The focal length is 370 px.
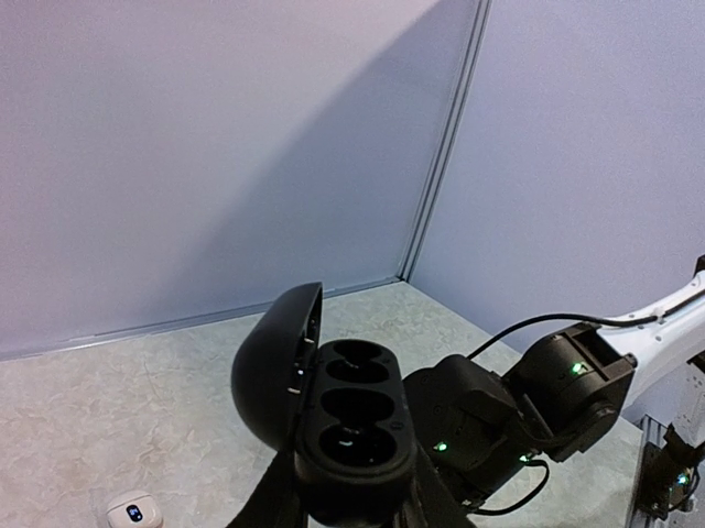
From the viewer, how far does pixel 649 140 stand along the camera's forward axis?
0.57 metres

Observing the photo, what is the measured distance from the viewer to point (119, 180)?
44.1 centimetres

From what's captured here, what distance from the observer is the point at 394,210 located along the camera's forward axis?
90.2 cm

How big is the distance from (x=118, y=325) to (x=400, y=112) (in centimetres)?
68.5

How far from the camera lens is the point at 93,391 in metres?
0.39

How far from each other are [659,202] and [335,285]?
0.74 meters

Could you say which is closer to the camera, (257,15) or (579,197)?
(257,15)

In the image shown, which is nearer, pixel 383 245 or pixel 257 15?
pixel 257 15

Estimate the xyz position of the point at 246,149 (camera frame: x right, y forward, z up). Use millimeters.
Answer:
(-163, 560, 173)

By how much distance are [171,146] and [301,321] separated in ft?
1.61

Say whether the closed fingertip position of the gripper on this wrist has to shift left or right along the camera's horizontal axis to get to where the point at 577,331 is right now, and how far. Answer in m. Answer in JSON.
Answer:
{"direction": "right", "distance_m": 0.174}

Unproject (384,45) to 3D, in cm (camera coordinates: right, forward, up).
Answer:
(6.9, 65.0, 41.6)

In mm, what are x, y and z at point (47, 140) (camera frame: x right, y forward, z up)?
(-374, 346, 148)

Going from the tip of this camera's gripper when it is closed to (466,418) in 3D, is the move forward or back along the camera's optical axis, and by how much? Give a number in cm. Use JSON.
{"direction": "forward", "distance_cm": 11.2}

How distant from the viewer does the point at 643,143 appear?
580mm

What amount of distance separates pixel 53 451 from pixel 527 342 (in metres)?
0.92

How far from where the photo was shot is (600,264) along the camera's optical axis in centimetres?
68.0

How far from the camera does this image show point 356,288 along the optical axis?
0.89 metres

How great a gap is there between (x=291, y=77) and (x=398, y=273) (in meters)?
0.63

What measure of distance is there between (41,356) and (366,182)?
27.01 inches

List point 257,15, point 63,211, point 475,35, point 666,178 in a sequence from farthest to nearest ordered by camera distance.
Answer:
point 475,35
point 666,178
point 257,15
point 63,211

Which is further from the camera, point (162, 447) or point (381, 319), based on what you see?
point (381, 319)

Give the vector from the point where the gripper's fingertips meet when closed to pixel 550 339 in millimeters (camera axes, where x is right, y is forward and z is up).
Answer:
(150, 156, -7)

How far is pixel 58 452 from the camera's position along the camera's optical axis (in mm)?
292

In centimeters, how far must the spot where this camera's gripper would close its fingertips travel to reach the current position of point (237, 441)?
37.8

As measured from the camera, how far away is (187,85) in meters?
0.45

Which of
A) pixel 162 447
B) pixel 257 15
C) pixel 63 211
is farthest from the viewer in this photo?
pixel 257 15
